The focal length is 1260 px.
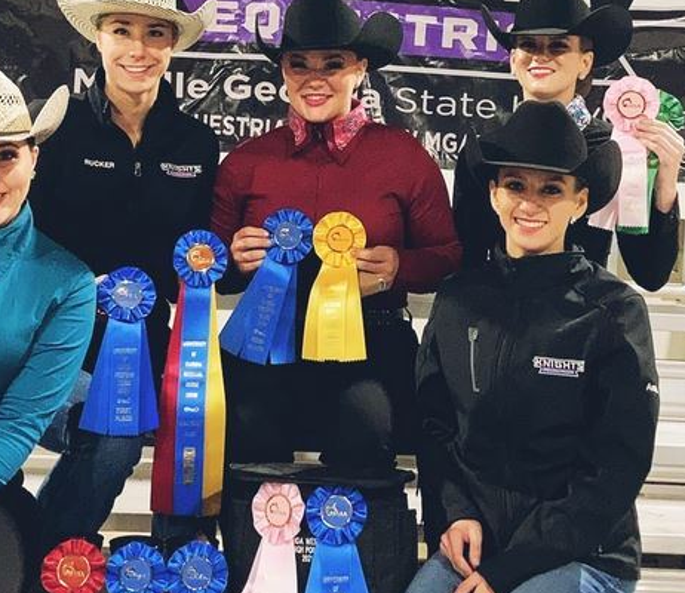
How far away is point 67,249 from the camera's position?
7.18ft

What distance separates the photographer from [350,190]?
2.24m

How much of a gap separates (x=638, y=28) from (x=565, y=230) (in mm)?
1404

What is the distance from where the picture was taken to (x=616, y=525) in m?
1.96

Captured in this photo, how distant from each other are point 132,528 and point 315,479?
2.34 feet

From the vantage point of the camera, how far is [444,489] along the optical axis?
2.03 meters

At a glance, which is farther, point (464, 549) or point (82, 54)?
point (82, 54)

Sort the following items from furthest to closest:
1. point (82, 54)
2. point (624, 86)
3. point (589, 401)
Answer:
point (82, 54) → point (624, 86) → point (589, 401)

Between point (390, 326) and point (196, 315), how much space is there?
0.36 metres

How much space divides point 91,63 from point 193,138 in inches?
42.2

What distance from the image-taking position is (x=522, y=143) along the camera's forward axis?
196 centimetres

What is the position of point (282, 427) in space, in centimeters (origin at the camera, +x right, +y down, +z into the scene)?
(-10, 23, 218)

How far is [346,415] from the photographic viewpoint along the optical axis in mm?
2138

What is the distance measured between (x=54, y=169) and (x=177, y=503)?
0.62 m

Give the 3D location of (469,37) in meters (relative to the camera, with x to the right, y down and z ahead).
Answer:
(0.33, -0.67, 3.30)

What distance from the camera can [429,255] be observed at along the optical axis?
2231mm

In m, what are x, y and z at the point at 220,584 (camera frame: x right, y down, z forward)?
(-0.20, 0.46, 2.02)

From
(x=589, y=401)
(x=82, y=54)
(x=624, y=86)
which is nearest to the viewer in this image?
(x=589, y=401)

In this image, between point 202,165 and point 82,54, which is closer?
point 202,165

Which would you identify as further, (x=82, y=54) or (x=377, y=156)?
(x=82, y=54)

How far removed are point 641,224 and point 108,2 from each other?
39.8 inches

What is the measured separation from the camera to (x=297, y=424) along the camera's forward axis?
87.0 inches

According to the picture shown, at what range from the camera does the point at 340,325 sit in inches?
83.8
